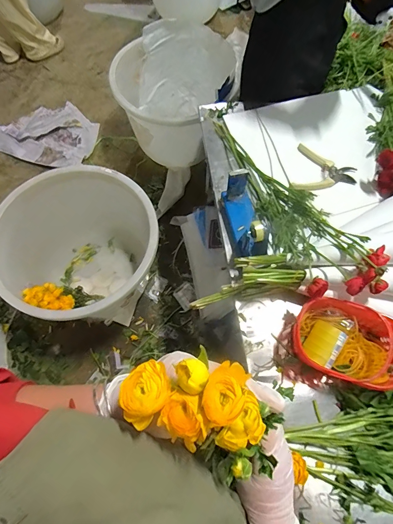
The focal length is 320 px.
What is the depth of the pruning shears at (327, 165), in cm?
80.7
